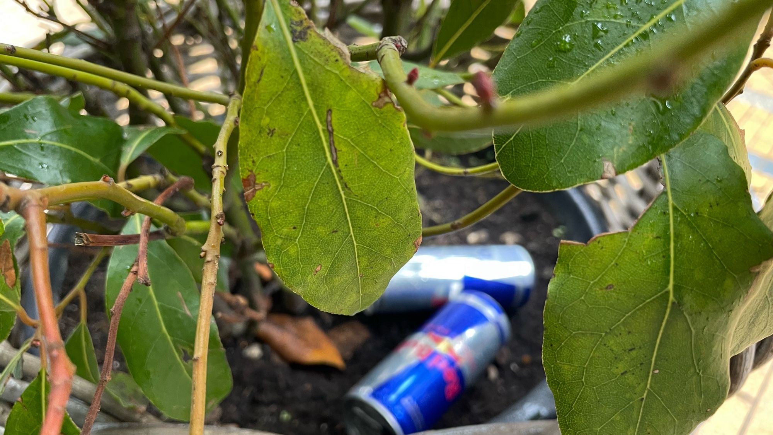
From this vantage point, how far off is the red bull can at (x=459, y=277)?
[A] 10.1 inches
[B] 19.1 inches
[B]
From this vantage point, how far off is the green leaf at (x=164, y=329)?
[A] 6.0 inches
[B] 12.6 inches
[B]
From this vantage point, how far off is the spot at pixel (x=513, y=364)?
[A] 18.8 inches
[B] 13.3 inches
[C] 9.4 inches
[A]
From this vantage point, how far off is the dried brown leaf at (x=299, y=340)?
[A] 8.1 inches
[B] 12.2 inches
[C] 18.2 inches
[C]
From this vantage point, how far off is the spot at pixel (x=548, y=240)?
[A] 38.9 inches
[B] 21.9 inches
[B]
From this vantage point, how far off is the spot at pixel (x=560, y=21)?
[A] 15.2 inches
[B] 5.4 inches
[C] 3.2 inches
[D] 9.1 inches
[D]
